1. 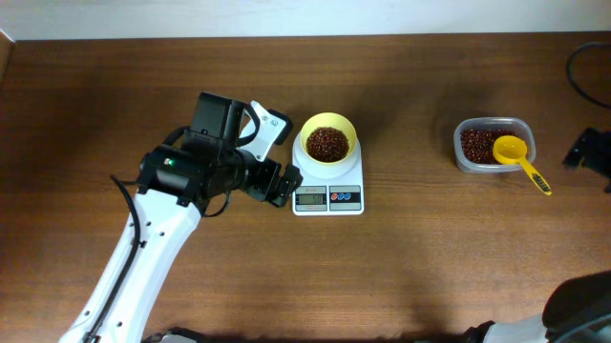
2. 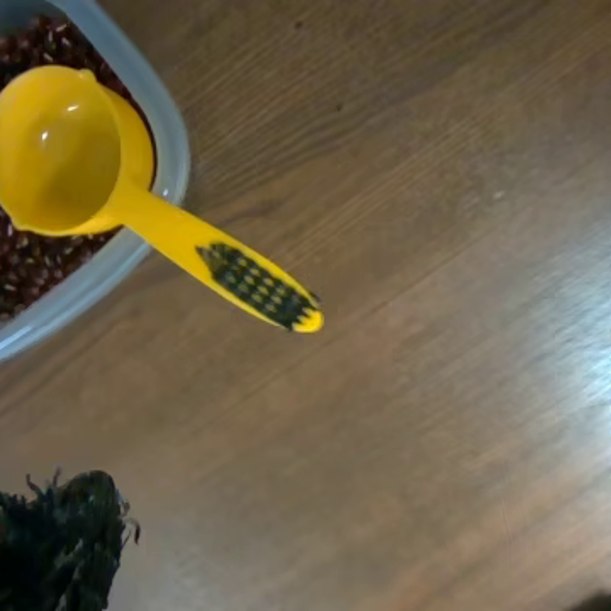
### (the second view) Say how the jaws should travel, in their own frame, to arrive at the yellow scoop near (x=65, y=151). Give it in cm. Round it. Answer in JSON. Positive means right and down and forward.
{"right_cm": -14, "down_cm": -3, "forward_cm": 16}

